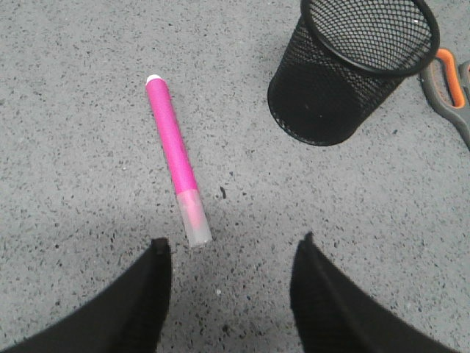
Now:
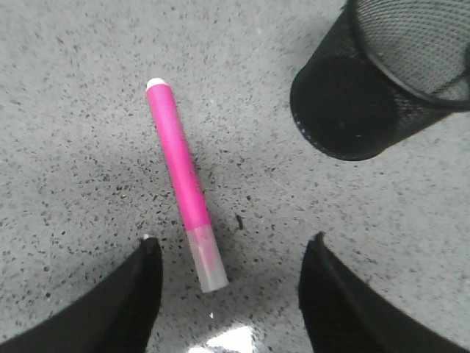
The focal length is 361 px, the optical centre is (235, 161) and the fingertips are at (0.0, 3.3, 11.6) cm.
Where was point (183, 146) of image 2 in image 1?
[176, 128]
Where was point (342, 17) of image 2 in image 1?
[300, 21]
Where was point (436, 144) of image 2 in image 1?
[395, 134]
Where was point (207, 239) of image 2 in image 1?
[194, 201]
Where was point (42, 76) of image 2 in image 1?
[60, 73]
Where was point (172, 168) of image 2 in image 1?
[166, 147]
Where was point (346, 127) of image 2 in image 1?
[311, 109]
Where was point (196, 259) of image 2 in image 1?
[184, 218]
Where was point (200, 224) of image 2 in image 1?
[188, 189]
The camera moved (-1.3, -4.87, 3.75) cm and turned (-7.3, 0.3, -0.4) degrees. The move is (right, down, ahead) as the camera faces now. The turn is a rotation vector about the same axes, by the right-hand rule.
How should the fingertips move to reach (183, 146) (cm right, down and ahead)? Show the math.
Match in image 1: (176, 128)
Lens distortion: small
With the camera's turn undone = (176, 128) rotated by (7.3, -0.3, 0.4) degrees = (173, 80)
Parallax in y = 80 - 146 = -66 px
Pixels from centre = 80 - 161 = -81 px
Depth = (focal length * move down - pixels from centre * move ahead) / parallax = (361 * (-4.87) - (-81) * 3.75) / (-66) = (-1758.07 - (-303.75)) / (-66) = -1454.32 / (-66) = 22.0 cm
Right of the camera = (x - centre x) * depth / focal length = (183 - 235) * 22.0 / 361 = -3.2 cm
Down from the camera = (y - centre y) * depth / focal length = (146 - 161) * 22.0 / 361 = -0.9 cm
Offset = (right, down, depth) - fingertips = (-3.2, -0.9, 22.0) - (0.0, 3.3, 11.6) = (-3.2, -4.2, 10.4) cm
Is that point where the fingertips would close? no
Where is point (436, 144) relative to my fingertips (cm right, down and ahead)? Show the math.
Match in image 1: (395, 134)
Lens distortion: small
With the camera's turn undone = (395, 134) rotated by (7.3, -0.3, 0.4) degrees = (396, 88)
Parallax in y = 88 - 144 = -56 px
Pixels from centre = 88 - 161 = -73 px
Depth = (focal length * move down - pixels from centre * move ahead) / parallax = (361 * (-4.87) - (-73) * 3.75) / (-56) = (-1758.07 - (-273.75)) / (-56) = -1484.32 / (-56) = 26.5 cm
Right of the camera: about 14.5 cm
Down from the camera: about -1.3 cm
Offset = (right, down, depth) - fingertips = (14.5, -1.3, 26.5) - (0.0, 3.3, 11.6) = (14.5, -4.6, 14.9) cm
Is that point where the fingertips would close? no
